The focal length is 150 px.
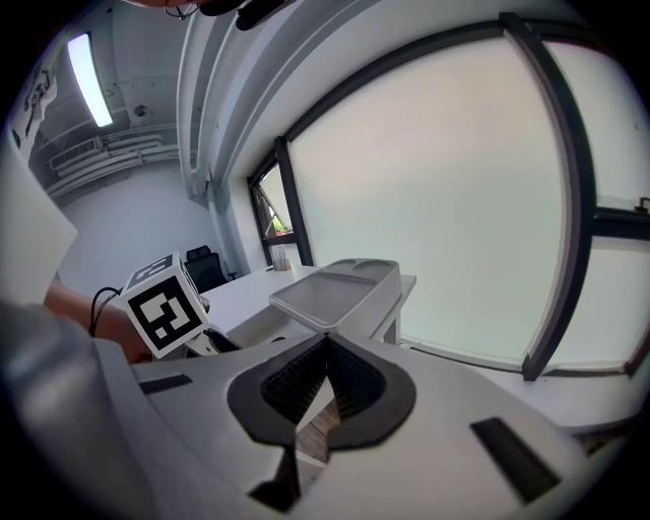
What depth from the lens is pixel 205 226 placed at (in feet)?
6.96

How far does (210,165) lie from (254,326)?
7.466 ft

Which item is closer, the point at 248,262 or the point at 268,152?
the point at 268,152

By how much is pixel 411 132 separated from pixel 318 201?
75.0cm

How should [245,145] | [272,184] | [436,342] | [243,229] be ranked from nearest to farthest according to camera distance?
[436,342] → [245,145] → [272,184] → [243,229]

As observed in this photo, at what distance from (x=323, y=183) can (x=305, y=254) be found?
23.34 inches

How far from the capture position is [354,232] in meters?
0.97

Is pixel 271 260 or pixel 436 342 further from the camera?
pixel 271 260

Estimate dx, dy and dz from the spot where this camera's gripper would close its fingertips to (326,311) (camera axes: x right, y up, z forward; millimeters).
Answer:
(5, -29, 129)

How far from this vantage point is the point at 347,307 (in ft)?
0.76

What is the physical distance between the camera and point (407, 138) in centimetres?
56.3

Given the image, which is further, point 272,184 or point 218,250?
point 218,250

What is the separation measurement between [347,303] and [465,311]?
79.8cm

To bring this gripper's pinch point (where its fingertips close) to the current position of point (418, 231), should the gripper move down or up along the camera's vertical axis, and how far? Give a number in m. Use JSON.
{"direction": "up", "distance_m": 0.195}

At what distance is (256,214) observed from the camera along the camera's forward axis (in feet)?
6.10

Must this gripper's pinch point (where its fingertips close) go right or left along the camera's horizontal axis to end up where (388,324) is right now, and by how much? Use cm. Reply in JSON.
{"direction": "right", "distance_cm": 12.9}

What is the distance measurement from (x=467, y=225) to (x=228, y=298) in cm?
108.2

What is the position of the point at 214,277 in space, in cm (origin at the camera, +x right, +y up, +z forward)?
(-156.8, -25.1, 185.2)

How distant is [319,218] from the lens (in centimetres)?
116.3

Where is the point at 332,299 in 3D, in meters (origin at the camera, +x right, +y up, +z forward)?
(0.009, -0.070, 0.269)

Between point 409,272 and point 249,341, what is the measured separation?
0.81 meters

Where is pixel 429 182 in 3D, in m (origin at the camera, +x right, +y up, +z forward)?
(0.460, 0.351, 0.579)

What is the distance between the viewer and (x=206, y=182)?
178.3 centimetres

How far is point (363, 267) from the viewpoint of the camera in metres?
0.37

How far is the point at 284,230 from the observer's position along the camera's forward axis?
5.403ft

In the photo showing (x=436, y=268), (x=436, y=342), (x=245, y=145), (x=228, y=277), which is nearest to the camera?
(x=436, y=268)

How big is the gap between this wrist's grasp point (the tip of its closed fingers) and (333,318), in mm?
111
